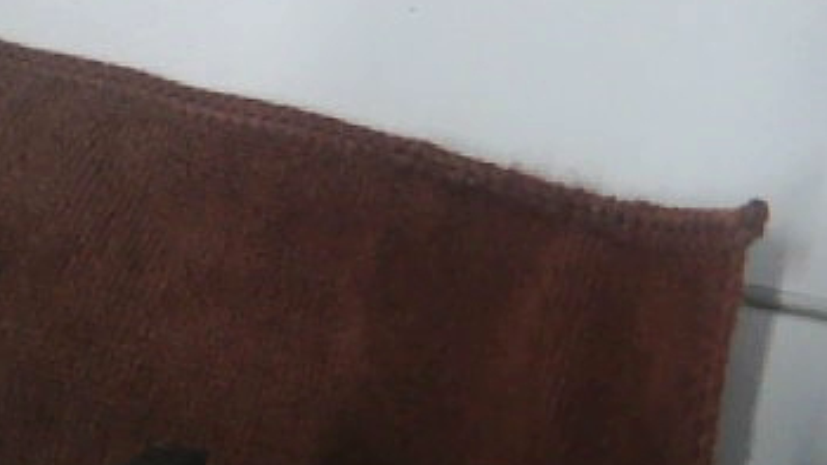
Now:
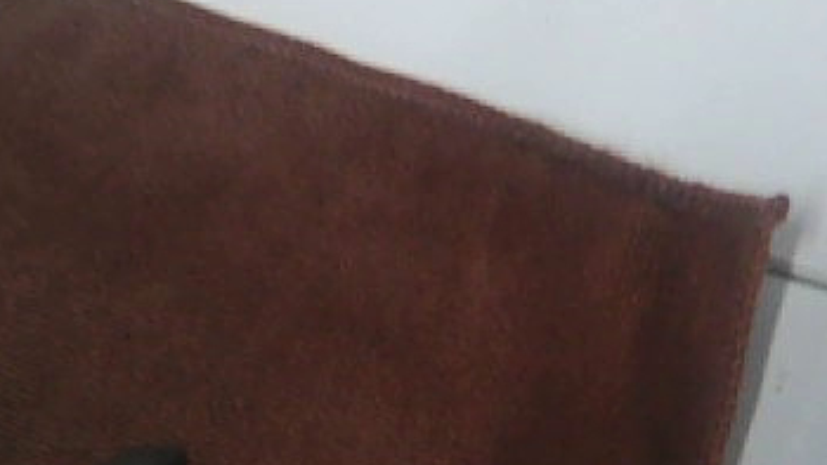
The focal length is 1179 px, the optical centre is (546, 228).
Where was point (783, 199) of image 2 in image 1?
[759, 206]
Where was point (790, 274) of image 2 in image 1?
[776, 306]
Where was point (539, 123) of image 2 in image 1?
[429, 143]
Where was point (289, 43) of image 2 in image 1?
[106, 74]
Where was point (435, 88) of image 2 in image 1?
[294, 112]
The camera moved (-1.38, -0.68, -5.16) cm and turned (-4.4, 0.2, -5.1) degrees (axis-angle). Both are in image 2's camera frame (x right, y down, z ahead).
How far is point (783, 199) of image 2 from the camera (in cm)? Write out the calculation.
Same point in image 1: (759, 206)
Lens distortion: small
Without the rotation = (759, 206) rotated by (4.4, -0.2, 5.1) degrees = (761, 134)
Shift in y = 134 - 199 = -65 px
Pixels from centre = 134 - 228 = -94 px
Depth = (focal length * move down - pixels from centre * move ahead) / shift = (1179 * (-0.68) - (-94) * (-5.16)) / (-65) = (-801.72 - 485.04) / (-65) = -1286.76 / (-65) = 19.8 cm
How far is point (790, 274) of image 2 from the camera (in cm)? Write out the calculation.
Same point in image 1: (776, 306)
Lens distortion: small
Without the rotation = (776, 306) rotated by (4.4, -0.2, 5.1) degrees = (767, 235)
Shift in y = 235 - 274 = -39 px
Pixels from centre = 235 - 228 = 7 px
Depth = (focal length * move down - pixels from centre * move ahead) / shift = (1179 * (-0.68) - 7 * (-5.16)) / (-39) = (-801.72 - (-36.12)) / (-39) = -765.6 / (-39) = 19.6 cm
